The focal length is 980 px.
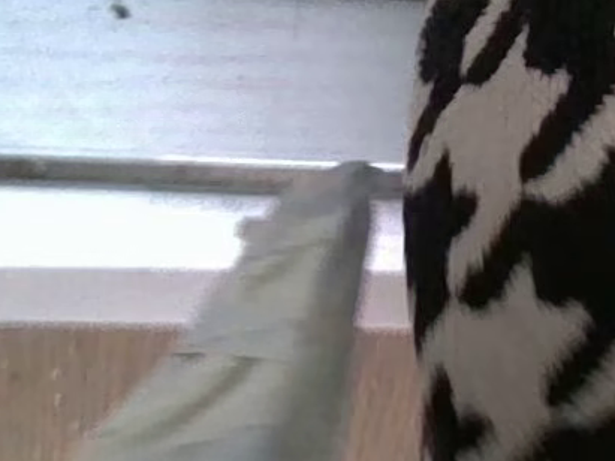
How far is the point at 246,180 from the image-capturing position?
0.765ft

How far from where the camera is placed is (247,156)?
232mm

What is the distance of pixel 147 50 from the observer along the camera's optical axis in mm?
229

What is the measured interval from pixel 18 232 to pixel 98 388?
0.281ft

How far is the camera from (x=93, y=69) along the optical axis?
231mm

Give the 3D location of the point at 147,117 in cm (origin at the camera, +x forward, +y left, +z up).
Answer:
(23.3, 3.4, 2.5)

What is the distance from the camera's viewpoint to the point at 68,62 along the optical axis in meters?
0.230

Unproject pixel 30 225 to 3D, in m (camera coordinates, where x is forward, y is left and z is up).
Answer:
(0.241, 0.061, 0.001)

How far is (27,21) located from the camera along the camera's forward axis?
0.227 meters

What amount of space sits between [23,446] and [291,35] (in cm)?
16.4

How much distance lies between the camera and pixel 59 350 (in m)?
0.314

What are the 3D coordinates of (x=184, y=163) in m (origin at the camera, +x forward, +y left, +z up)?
(0.235, 0.027, 0.015)

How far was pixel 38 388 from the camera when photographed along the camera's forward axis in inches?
12.44

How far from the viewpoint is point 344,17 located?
0.224 meters
